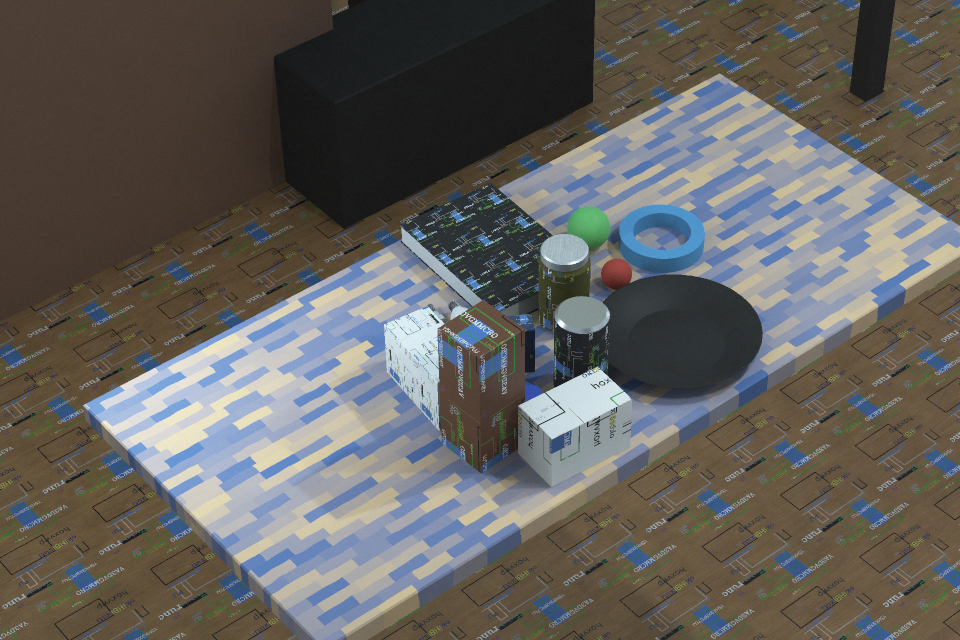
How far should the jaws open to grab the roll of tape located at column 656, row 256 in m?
Probably around 0.11m.
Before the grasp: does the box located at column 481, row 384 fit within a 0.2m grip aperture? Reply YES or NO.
YES
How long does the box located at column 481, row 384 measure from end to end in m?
Roughly 0.21m.
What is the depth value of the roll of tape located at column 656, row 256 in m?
I'd say 2.77m.
